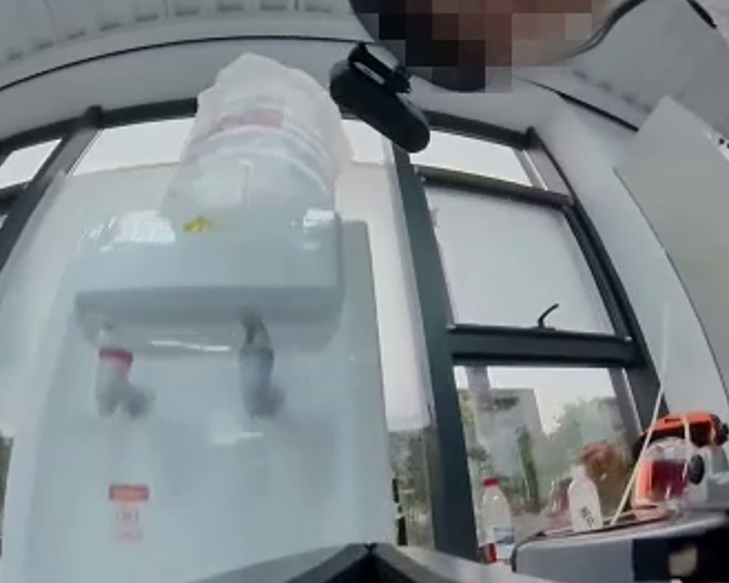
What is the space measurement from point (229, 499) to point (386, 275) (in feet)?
3.298

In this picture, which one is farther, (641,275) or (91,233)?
(641,275)

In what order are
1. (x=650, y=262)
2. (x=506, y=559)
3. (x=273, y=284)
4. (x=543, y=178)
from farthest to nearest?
(x=543, y=178), (x=650, y=262), (x=506, y=559), (x=273, y=284)

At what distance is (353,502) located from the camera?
0.196 metres

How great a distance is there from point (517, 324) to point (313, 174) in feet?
3.022

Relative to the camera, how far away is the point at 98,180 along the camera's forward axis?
1.352 metres

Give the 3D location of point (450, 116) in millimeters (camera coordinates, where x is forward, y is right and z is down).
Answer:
(1959, 499, -1057)

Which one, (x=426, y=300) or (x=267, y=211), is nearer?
(x=267, y=211)

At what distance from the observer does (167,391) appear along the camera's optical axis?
0.789 feet

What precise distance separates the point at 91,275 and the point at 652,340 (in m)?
1.617

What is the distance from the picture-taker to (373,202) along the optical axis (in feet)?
4.560

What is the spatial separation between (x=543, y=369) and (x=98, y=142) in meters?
2.424

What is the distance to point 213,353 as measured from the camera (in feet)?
0.873

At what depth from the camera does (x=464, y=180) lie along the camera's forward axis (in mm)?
1488

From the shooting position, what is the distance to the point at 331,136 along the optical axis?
58.6cm

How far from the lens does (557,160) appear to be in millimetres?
1789

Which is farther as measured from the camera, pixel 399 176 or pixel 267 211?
pixel 399 176

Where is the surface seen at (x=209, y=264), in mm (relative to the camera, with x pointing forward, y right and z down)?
(276, -131, -27)

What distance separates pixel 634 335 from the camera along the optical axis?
3.753ft

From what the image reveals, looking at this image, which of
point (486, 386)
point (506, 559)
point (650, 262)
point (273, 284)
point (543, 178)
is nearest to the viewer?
point (273, 284)

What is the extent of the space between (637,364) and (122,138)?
267.3 centimetres

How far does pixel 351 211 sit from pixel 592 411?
119.8 cm

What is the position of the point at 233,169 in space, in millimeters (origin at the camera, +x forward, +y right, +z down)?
(414, -161, -158)
